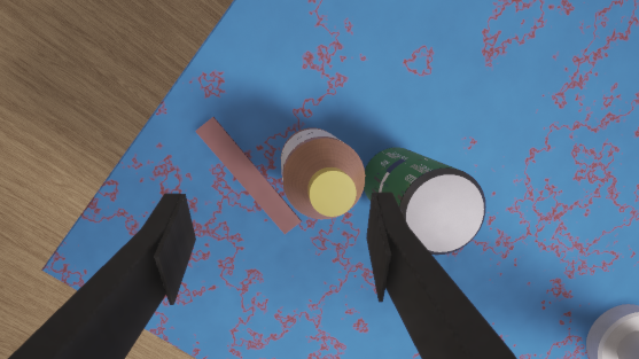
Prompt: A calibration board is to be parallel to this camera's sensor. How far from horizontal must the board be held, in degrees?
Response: 14

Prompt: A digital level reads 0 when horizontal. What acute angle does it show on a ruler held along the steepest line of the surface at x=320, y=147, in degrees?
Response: 57

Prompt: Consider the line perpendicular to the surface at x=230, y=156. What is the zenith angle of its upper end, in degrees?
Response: 0

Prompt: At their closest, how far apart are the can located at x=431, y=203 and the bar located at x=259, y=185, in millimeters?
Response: 71

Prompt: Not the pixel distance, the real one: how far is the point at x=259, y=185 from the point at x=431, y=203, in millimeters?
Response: 171

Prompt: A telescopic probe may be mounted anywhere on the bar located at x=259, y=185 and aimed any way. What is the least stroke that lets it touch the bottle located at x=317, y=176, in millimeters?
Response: 17

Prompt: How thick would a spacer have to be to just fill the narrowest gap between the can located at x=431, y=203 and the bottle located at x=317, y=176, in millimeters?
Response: 23

